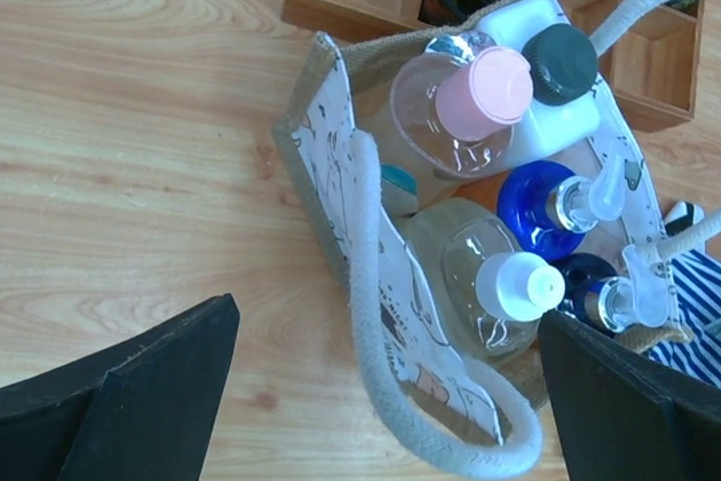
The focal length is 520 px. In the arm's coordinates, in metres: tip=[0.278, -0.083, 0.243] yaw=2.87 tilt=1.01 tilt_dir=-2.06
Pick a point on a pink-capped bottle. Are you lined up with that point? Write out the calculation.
Pink-capped bottle: pixel (443, 127)
Spot straight below the gripper: (356, 311)
Error right in the picture ≈ 0.042 m
Error up in the picture ≈ 0.078 m
Picture right, in the arm's axes = (cos(yaw), sin(yaw)) = (cos(2.87), sin(2.87)) = (-0.963, 0.268)
Picture up, in the arm's axes = (-sin(yaw), cos(yaw)) = (-0.268, -0.963)
Move = error right × picture right + error up × picture up = 0.042 × (-0.963, 0.268) + 0.078 × (-0.268, -0.963) = (-0.061, -0.064) m
New position = tip + move = (0.278, -0.083) + (-0.061, -0.064) = (0.217, -0.147) m
Distance to move = √((-0.061)² + (-0.064)²) = 0.088 m
Lined up (within 0.02 m)? 0.088 ≥ 0.02, so no
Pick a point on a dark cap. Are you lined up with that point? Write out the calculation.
Dark cap: pixel (560, 54)
Spot straight below the gripper: (356, 311)
Error right in the picture ≈ 0.095 m
Error up in the picture ≈ 0.117 m
Picture right, in the arm's axes = (cos(yaw), sin(yaw)) = (cos(2.87), sin(2.87)) = (-0.963, 0.268)
Picture up, in the arm's axes = (-sin(yaw), cos(yaw)) = (-0.268, -0.963)
Move = error right × picture right + error up × picture up = 0.095 × (-0.963, 0.268) + 0.117 × (-0.268, -0.963) = (-0.123, -0.087) m
New position = tip + move = (0.278, -0.083) + (-0.123, -0.087) = (0.155, -0.170) m
Distance to move = √((-0.123)² + (-0.087)²) = 0.151 m
Lined up (within 0.02 m)? 0.151 ≥ 0.02, so no
